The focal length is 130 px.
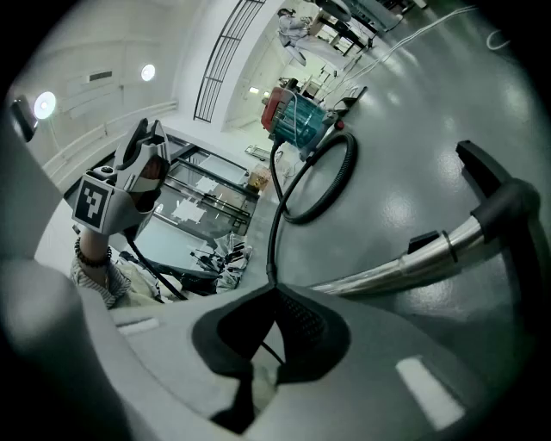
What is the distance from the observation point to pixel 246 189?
11.445 ft

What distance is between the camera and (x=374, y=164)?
31.3 centimetres

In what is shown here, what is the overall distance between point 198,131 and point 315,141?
15.158ft

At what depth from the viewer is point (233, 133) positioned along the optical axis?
13.860 ft

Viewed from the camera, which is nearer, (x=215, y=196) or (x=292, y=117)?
(x=292, y=117)

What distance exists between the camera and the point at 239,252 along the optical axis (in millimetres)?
1321

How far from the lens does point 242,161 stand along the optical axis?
3.793 metres

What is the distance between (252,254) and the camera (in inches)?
50.14

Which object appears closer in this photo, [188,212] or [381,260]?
[381,260]

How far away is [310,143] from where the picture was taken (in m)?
0.714

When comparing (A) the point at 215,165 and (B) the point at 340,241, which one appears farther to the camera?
(A) the point at 215,165

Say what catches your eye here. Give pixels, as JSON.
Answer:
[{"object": "thin black cord", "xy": [273, 233]}, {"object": "black fitting", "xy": [498, 208]}]

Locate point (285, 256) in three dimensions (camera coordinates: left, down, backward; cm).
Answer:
(-4.2, 17.4, -60.2)

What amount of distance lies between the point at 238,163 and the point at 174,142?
7.653 feet

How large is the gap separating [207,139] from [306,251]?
461.4 cm

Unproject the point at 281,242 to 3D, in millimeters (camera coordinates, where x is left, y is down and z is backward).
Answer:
(-30, 127, -713)

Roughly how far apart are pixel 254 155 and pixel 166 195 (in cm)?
288.1

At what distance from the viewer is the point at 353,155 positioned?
0.393 meters
